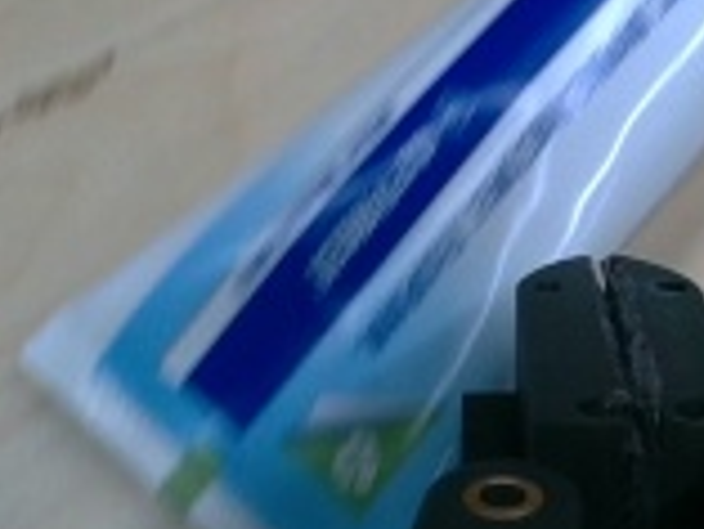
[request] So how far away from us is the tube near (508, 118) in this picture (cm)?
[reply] It's about 14.0 cm away.
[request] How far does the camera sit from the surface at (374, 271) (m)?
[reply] That's 0.130 m.
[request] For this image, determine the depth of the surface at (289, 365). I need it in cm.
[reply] Estimated at 13.5 cm.
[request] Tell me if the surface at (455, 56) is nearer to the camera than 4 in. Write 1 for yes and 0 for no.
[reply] 0
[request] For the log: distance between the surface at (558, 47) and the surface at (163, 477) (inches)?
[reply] Around 3.2 in.
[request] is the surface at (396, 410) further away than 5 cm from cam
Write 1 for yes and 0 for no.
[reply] 1
